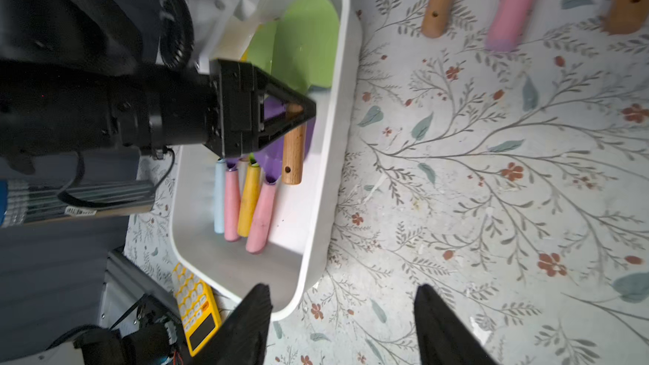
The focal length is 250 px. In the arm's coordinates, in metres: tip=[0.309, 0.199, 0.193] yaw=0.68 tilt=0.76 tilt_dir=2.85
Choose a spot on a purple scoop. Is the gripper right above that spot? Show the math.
Purple scoop: pixel (268, 156)
Going straight down, the gripper lands at: (430, 234)
Gap right in the picture ≈ -0.164 m
Gap up in the picture ≈ 0.077 m
Picture right, in the arm's axes = (cos(yaw), sin(yaw)) = (cos(0.68), sin(0.68)) = (0.778, 0.629)
Picture up, in the arm's axes = (-sin(yaw), cos(yaw)) = (-0.629, 0.778)
Move = gap right * picture right + gap up * picture up = -0.164 * (0.778, 0.629) + 0.077 * (-0.629, 0.778) = (-0.176, -0.043) m
New position = tip + move = (0.309, 0.199) + (-0.176, -0.043) = (0.133, 0.156) m
Length of the move = sqrt((-0.176)^2 + (-0.043)^2) = 0.181 m
Lined up (within 0.02 m)? 0.181 >= 0.02, so no
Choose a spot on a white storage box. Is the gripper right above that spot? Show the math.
White storage box: pixel (290, 265)
Going straight down, the gripper lands at: (430, 234)
Gap right in the picture ≈ -0.176 m
Gap up in the picture ≈ -0.048 m
Picture right, in the arm's axes = (cos(yaw), sin(yaw)) = (cos(0.68), sin(0.68)) = (0.778, 0.629)
Picture up, in the arm's axes = (-sin(yaw), cos(yaw)) = (-0.629, 0.778)
Move = gap right * picture right + gap up * picture up = -0.176 * (0.778, 0.629) + (-0.048) * (-0.629, 0.778) = (-0.107, -0.148) m
New position = tip + move = (0.309, 0.199) + (-0.107, -0.148) = (0.202, 0.051) m
Length of the move = sqrt((-0.107)^2 + (-0.148)^2) = 0.183 m
Lined up (within 0.02 m)? 0.183 >= 0.02, so no
